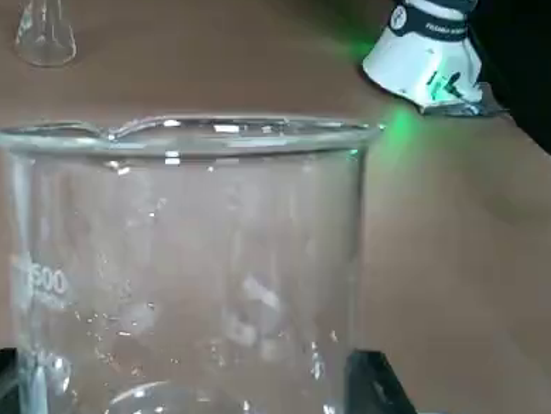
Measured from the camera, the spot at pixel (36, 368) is 6.0 inches away.
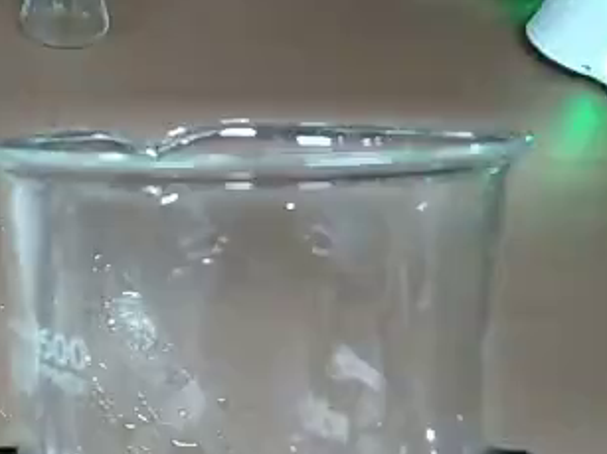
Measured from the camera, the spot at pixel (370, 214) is 7.3 inches away.
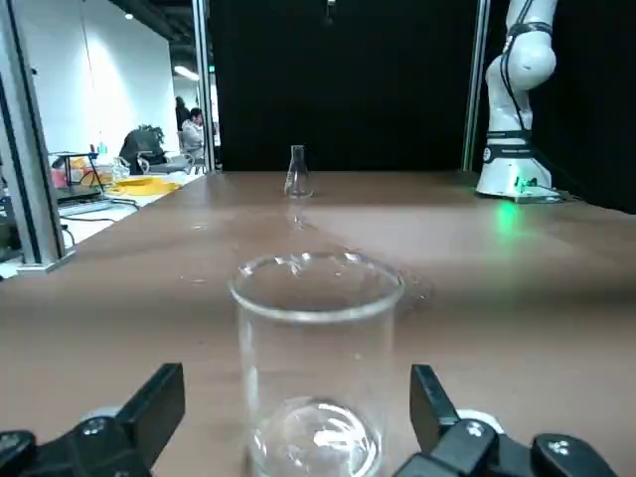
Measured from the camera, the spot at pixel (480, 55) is 64.0 inches away.
